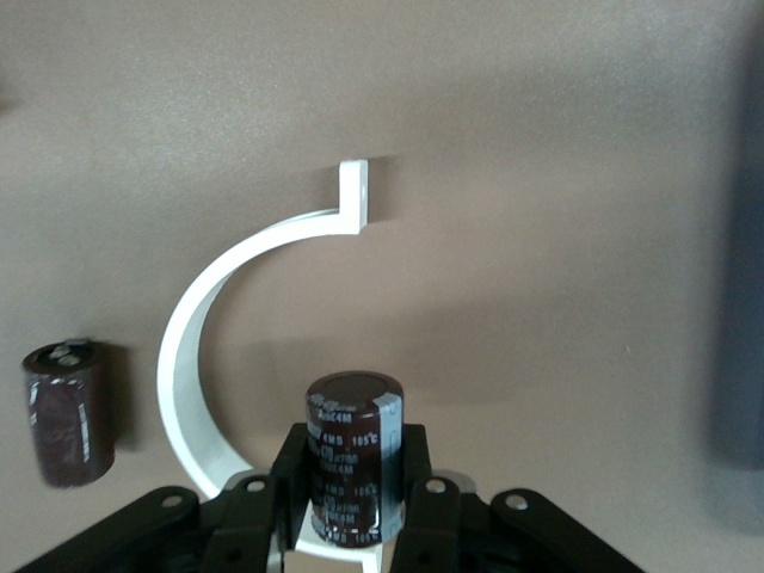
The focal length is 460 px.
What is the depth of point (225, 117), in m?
0.18
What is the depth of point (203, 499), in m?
0.24
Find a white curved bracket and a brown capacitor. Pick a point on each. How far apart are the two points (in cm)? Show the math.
White curved bracket: pixel (208, 458), depth ≈ 21.0 cm
Brown capacitor: pixel (67, 393), depth ≈ 19.4 cm
Offset across the image ≈ 6.3 cm
Depth offset = 21.0 − 19.4 = 1.6 cm
Total distance = √(offset across the image² + depth offset²) = √(6.3² + 1.6²) = 6.5 cm
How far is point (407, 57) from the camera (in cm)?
16.7
